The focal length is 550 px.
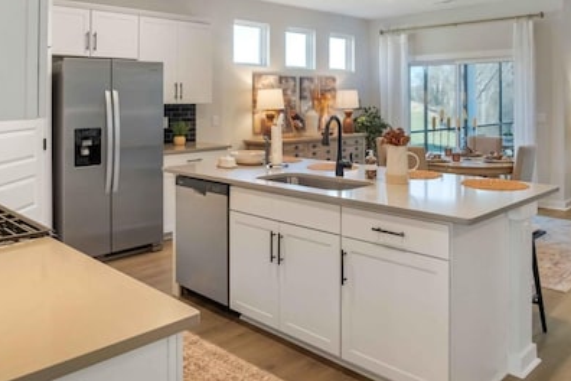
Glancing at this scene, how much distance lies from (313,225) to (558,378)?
1.37 meters

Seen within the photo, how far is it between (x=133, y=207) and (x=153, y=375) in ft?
12.3

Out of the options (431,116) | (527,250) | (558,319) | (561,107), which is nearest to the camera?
(527,250)

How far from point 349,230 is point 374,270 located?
0.72 ft

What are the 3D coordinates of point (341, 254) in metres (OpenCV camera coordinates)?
(0.27, 0.30, 2.60)

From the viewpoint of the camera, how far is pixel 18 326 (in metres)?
1.18

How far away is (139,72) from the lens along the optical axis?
4712mm

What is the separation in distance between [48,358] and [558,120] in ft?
20.9

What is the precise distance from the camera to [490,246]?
2424mm

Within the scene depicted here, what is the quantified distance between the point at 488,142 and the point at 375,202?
4251mm

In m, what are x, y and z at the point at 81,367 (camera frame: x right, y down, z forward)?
(-0.37, 0.32, 1.05)

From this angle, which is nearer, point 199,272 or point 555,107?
point 199,272

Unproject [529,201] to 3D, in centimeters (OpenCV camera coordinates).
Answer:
(114, 5, 249)

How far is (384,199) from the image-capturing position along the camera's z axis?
2.44 m

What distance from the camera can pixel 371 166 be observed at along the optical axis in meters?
3.28

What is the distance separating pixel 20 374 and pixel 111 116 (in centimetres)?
378

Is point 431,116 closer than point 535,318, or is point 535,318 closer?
point 535,318

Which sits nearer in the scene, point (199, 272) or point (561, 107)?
point (199, 272)

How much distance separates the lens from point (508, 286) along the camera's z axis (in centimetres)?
255

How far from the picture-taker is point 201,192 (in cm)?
347

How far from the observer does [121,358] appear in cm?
114

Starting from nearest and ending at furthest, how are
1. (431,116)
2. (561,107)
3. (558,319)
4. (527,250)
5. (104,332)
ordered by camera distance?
(104,332) → (527,250) → (558,319) → (561,107) → (431,116)

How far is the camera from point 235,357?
2.90 metres
